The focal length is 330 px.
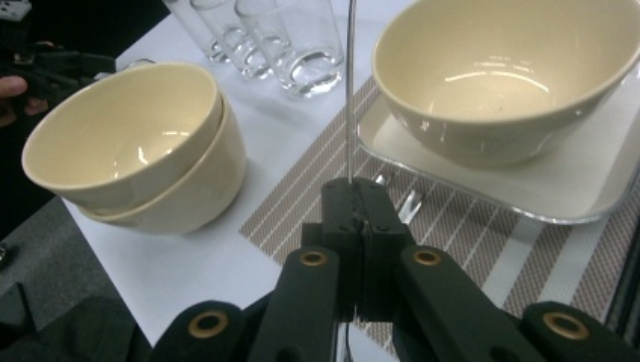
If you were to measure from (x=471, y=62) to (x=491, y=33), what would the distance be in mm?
20

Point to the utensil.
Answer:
(350, 91)

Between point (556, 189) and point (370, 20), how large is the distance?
9.52 inches

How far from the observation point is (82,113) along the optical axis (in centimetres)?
23.4

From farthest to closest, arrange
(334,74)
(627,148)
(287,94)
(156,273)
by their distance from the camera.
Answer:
(287,94)
(334,74)
(156,273)
(627,148)

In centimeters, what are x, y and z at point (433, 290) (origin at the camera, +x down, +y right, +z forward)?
(2.0, 2.1, 6.0)

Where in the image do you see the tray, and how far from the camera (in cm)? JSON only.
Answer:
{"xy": [568, 178], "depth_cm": 18.0}

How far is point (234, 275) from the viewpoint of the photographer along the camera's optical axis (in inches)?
8.59

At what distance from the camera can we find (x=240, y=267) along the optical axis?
0.220 metres

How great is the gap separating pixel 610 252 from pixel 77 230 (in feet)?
5.356

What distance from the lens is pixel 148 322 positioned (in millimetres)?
220

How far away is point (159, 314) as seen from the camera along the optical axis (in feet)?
0.725

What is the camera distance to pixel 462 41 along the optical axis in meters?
0.217

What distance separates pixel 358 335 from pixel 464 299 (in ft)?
0.428

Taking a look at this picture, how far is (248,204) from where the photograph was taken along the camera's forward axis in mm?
249

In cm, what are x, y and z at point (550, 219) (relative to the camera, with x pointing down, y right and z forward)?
(1.9, 11.3, 15.9)

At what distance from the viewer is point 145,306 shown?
0.228m

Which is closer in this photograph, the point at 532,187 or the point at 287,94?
the point at 532,187

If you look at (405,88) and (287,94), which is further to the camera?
(287,94)
